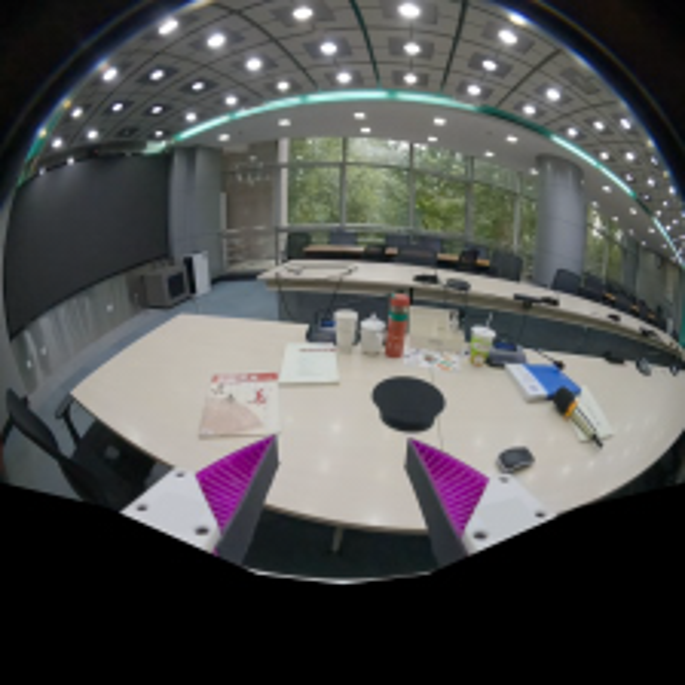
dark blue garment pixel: no dark blue garment visible
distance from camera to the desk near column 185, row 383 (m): 0.76
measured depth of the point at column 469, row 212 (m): 4.67
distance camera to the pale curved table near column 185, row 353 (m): 0.94
